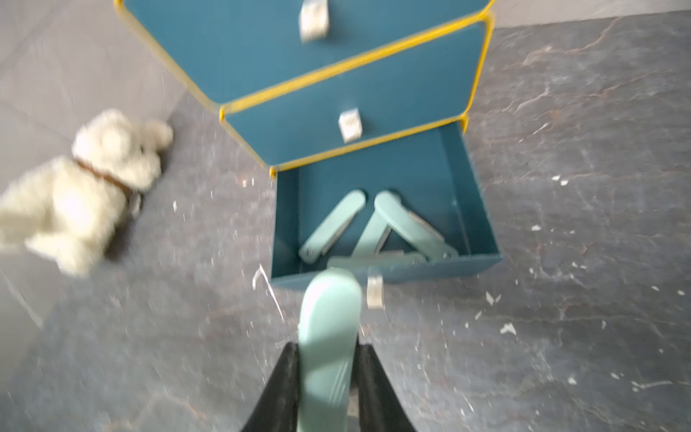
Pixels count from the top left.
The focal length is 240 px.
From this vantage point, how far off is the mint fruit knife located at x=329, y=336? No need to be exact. Roughly 0.09m.
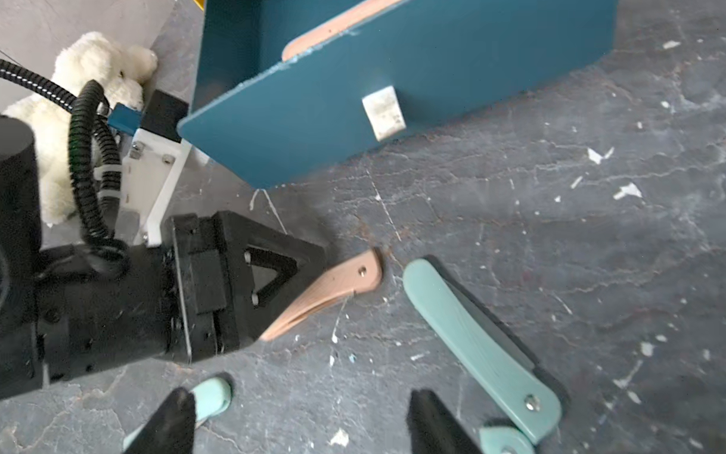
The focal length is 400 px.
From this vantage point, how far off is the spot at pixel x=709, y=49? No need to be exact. Roughly 0.24m.
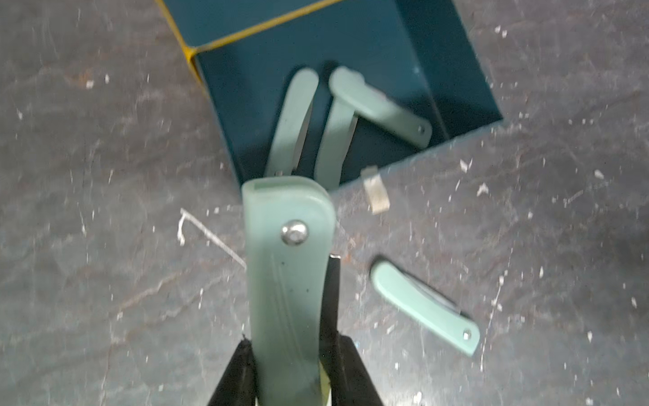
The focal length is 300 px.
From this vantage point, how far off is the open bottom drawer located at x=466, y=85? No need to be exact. Roughly 0.23m.
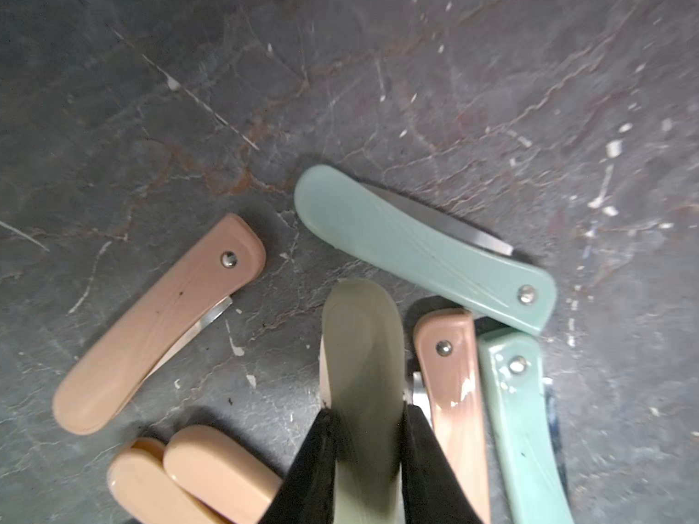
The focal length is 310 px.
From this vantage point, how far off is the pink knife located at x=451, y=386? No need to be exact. Roughly 0.11m.
